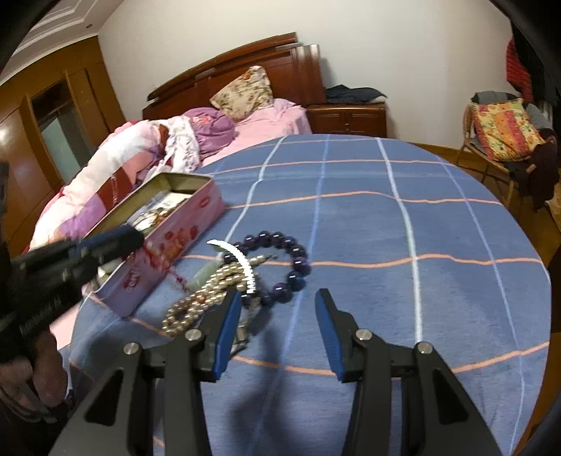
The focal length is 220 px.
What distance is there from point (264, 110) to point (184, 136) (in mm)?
617

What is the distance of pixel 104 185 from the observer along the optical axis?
636 millimetres

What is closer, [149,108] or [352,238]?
[352,238]

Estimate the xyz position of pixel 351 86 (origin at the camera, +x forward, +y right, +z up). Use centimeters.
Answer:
(127.6, 60.9, 119.1)

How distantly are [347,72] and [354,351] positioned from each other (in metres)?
1.822

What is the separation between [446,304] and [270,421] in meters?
0.142

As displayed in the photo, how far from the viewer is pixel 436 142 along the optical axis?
127.8 cm

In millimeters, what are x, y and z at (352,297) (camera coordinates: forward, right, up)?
(147, 58, -43)

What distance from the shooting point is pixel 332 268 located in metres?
0.171

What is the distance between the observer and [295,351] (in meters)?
0.130

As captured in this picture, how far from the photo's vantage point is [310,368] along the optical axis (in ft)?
0.387

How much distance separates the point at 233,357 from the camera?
136mm

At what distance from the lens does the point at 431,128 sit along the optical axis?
1227 millimetres

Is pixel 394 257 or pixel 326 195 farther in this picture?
pixel 326 195

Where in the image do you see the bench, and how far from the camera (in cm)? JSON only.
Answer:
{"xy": [421, 218], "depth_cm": 17.5}

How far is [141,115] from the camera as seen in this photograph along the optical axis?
209.1cm

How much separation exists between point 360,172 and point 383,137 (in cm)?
120.8

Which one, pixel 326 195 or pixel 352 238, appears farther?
pixel 326 195

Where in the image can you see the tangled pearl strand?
(200,302)
